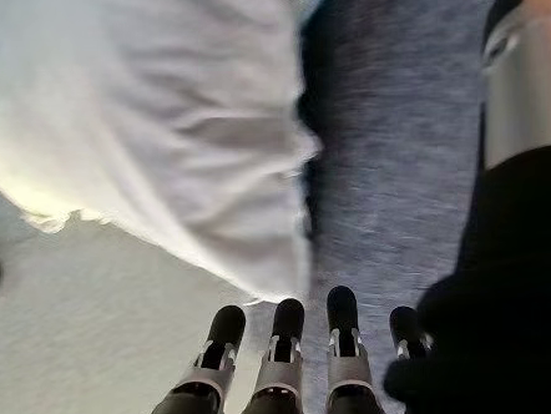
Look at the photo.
The point at 130,130 appears at a camera distance of 21.8 cm.
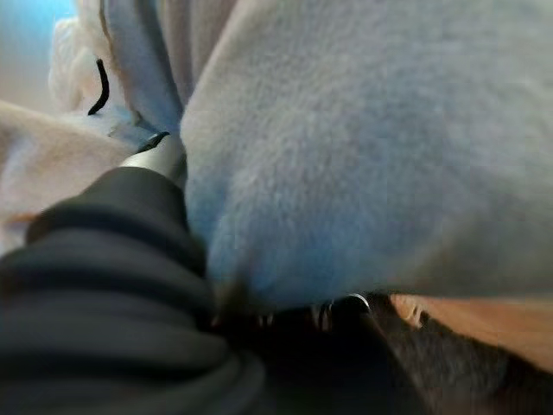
The point at 291,226 appears at a camera distance of 6.0 cm.
